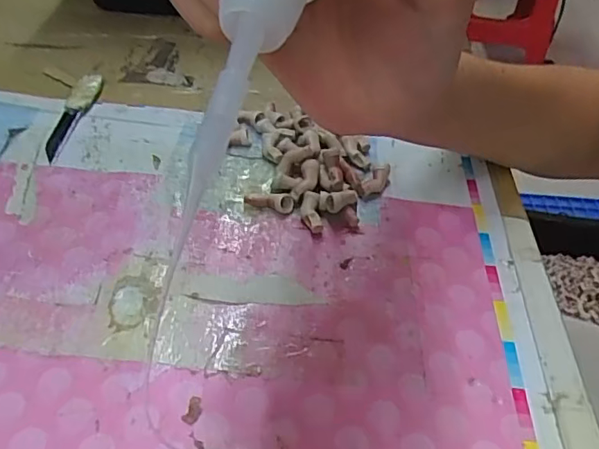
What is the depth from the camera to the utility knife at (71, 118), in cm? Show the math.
Opposite edges: (101, 75), (45, 153)
Physical size parallel to the image plane ~ 5.3 cm
Size in the image = sqrt((101 - 45)**2 + (153 - 75)**2) = 96 px
Focal length ~ 540 px
Distance from the camera = focal length * physical size / size in the image = 540 * 5.3 / 96 = 29.8 cm
